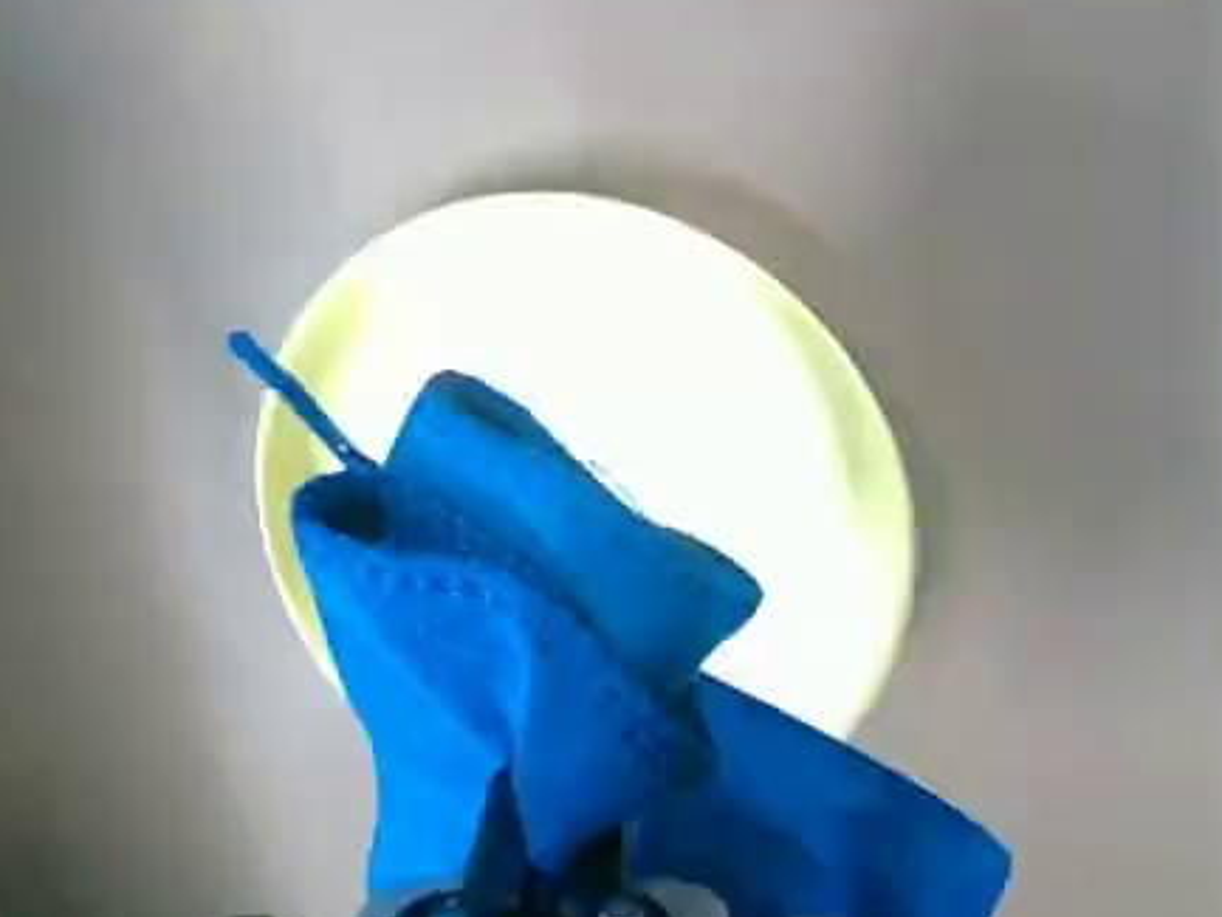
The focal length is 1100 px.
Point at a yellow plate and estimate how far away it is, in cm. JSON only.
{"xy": [667, 359], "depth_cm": 28.5}
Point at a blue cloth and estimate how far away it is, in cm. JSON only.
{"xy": [517, 622], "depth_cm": 12.9}
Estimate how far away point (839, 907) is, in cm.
15.3
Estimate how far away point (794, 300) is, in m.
0.270
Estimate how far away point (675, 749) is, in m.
0.131
